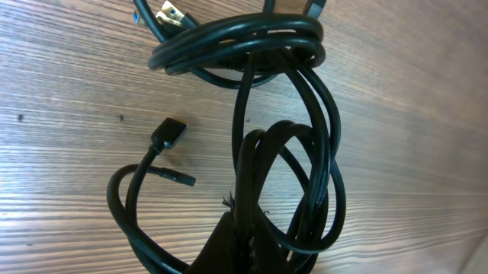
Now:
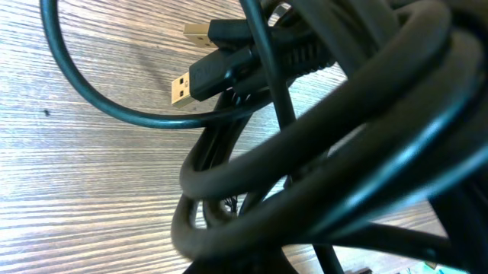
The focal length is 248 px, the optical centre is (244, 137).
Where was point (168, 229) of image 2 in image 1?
[208, 230]
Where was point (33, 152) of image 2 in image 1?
[105, 153]
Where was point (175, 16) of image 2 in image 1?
hidden
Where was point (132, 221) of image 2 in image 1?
[178, 221]
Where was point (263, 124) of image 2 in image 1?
hidden
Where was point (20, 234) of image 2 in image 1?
[85, 225]
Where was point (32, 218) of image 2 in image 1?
[96, 211]
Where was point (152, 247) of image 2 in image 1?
[192, 246]
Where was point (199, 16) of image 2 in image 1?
hidden
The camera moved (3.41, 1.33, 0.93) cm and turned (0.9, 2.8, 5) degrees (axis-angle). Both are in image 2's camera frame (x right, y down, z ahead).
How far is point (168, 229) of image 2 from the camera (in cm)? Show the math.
In image 1: (208, 230)
Lens distortion: small
With the camera's turn undone = (208, 230) rotated by (-0.9, -2.8, -5) degrees = (204, 239)
Shift in x = 204 − 168 = 36 px
Pixels from centre = 204 − 244 = -40 px
Depth = (focal length × move right − pixels from centre × move ahead) / shift = (248 × 3.41 − (-40) × 0.93) / 36 = (845.68 − (-37.2)) / 36 = 882.88 / 36 = 24.5 cm
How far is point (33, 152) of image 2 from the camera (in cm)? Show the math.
In image 1: (105, 153)
Lens distortion: small
With the camera's turn undone = (105, 153) rotated by (-0.9, -2.8, -5) degrees = (91, 170)
Shift in x = 91 − 33 = 58 px
Pixels from centre = 91 − 244 = -153 px
Depth = (focal length × move right − pixels from centre × move ahead) / shift = (248 × 3.41 − (-153) × 0.93) / 58 = (845.68 − (-142.29)) / 58 = 987.97 / 58 = 17.0 cm
